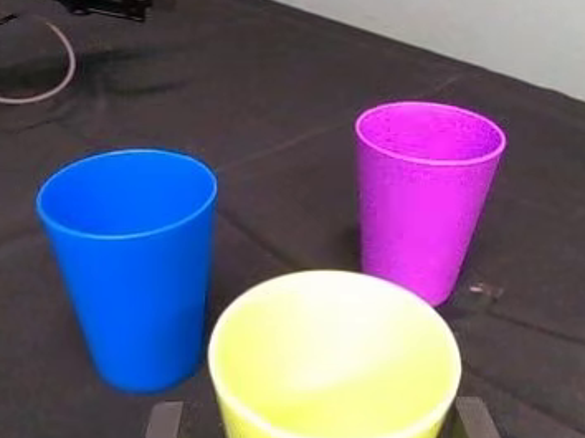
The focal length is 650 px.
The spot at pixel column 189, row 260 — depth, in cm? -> About 22.8 cm.
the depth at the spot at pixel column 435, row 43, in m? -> About 0.968 m.
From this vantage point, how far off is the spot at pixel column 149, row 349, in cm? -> About 24.2 cm.
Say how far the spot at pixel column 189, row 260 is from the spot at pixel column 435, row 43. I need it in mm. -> About 826 mm.
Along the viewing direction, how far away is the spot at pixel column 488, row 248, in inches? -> About 13.8 in.
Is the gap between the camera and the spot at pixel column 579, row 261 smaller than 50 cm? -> Yes.
